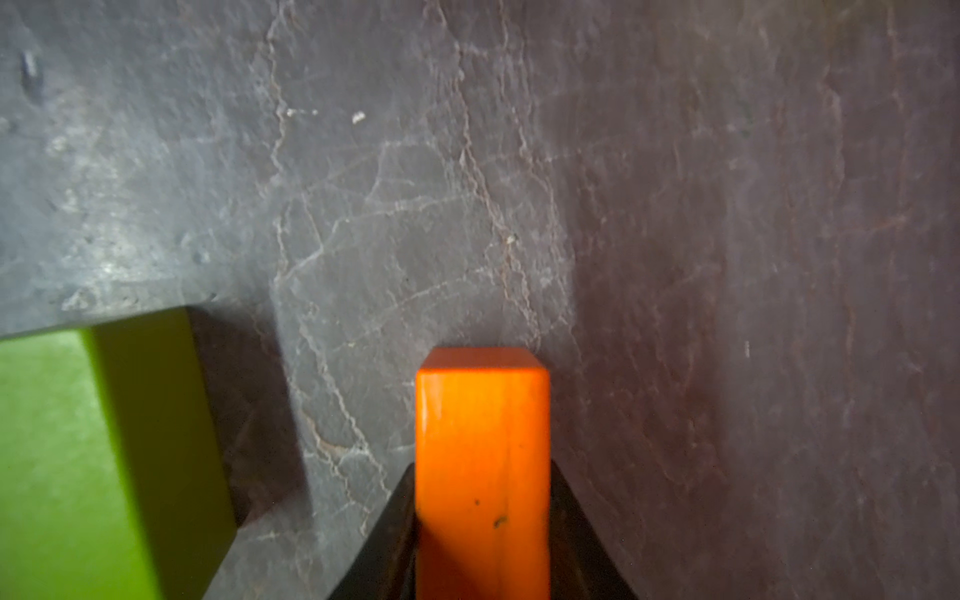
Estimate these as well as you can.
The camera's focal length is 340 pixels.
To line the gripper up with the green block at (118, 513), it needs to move 6.5 centimetres left.
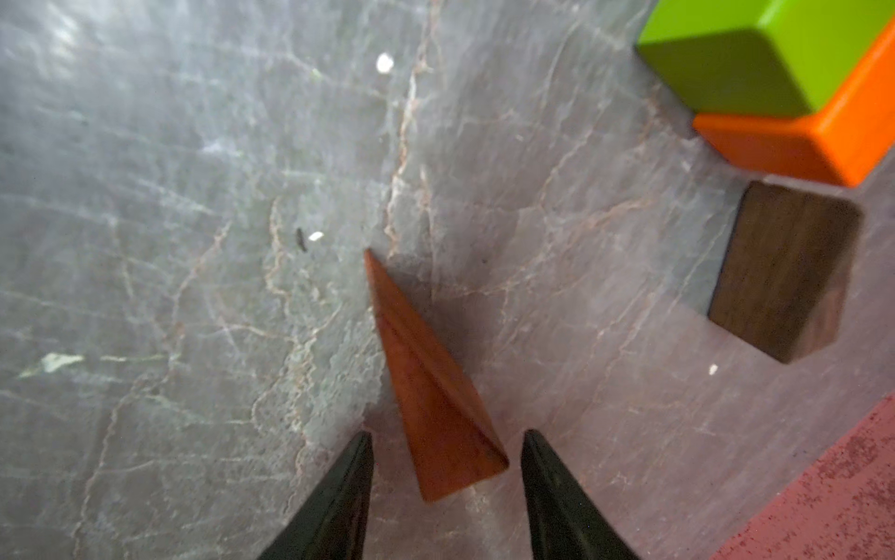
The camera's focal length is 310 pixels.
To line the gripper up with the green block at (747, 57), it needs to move 5.9 centimetres right.
